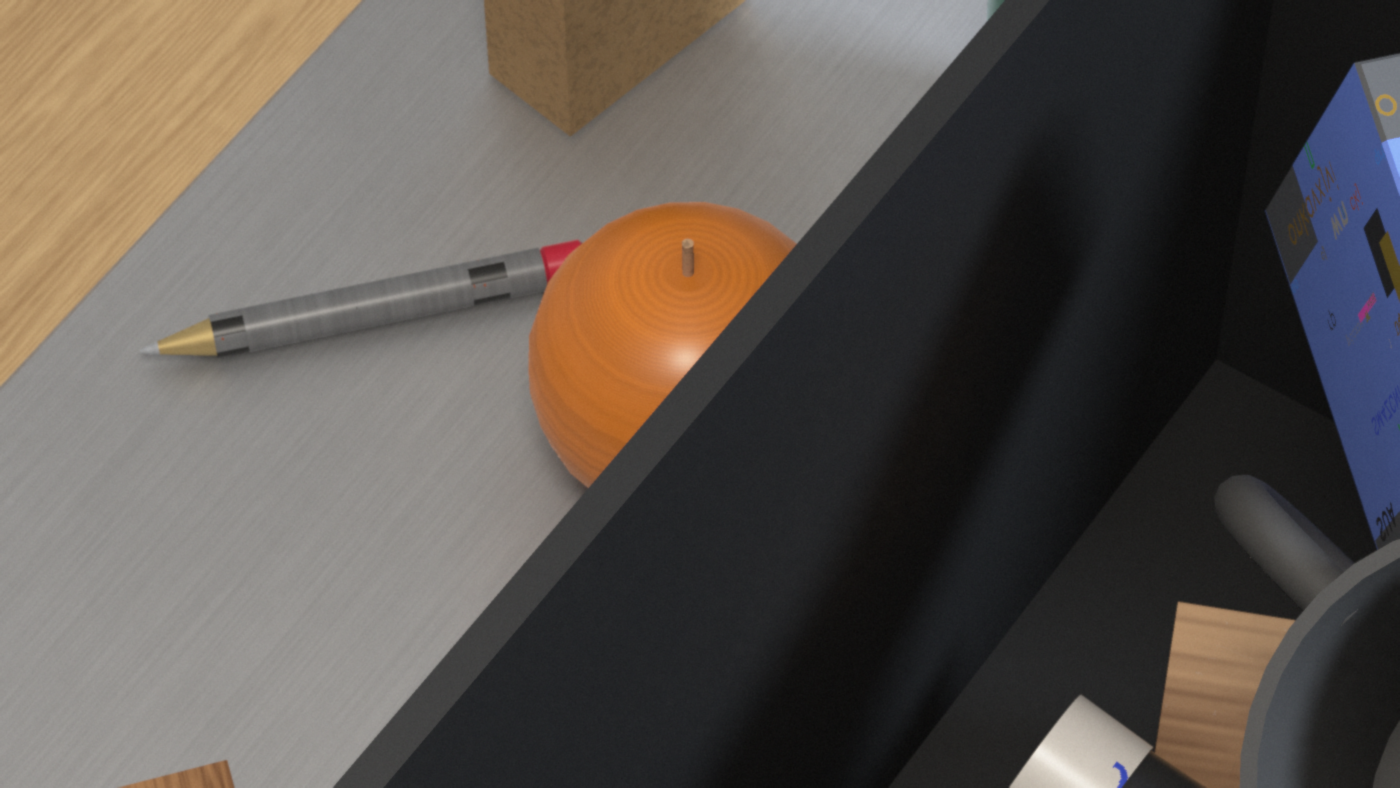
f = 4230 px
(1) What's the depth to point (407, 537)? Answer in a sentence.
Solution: The depth of point (407, 537) is 943 millimeters.
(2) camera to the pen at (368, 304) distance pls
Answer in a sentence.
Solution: Along the camera's viewing axis, the pen at (368, 304) is 969 millimeters out.
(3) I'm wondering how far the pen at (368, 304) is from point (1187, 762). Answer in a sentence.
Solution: As the crow flies, point (1187, 762) to the pen at (368, 304) is 238 millimeters.
